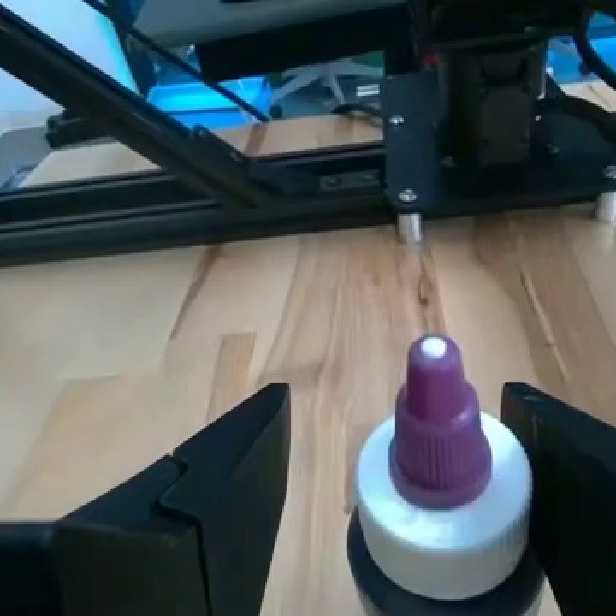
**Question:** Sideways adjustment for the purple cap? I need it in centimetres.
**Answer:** 0.3 cm right

